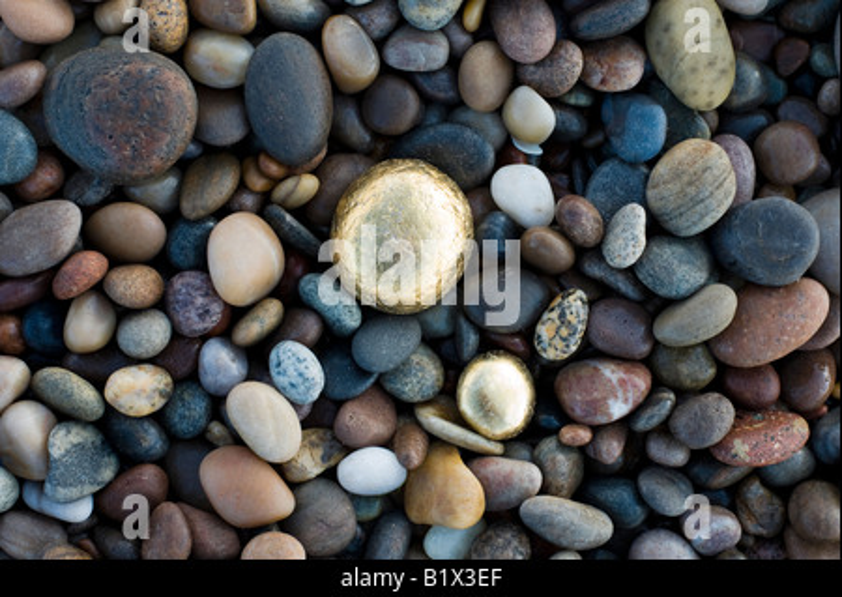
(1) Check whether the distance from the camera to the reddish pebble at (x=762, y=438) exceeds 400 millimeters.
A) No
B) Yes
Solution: B
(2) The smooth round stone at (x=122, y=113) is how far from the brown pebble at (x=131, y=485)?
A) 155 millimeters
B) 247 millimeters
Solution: A
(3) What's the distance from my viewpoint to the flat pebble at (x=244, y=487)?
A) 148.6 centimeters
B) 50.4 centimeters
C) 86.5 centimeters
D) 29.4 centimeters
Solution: B
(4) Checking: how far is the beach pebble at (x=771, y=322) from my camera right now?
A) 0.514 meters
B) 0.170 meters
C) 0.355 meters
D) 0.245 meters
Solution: A
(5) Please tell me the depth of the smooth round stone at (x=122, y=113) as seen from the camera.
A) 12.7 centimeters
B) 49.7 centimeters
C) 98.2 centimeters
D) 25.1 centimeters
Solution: B
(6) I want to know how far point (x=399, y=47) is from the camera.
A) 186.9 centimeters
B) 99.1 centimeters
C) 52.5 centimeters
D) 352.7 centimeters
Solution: C
